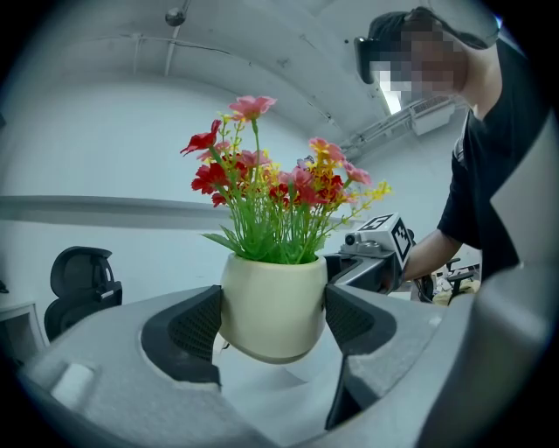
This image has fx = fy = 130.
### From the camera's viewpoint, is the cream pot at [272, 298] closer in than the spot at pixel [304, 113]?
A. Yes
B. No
A.

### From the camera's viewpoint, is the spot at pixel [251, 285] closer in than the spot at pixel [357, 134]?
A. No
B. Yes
B.

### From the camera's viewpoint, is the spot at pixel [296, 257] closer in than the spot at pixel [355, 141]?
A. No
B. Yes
B.

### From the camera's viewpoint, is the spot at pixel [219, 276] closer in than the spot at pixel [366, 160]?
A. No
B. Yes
B.

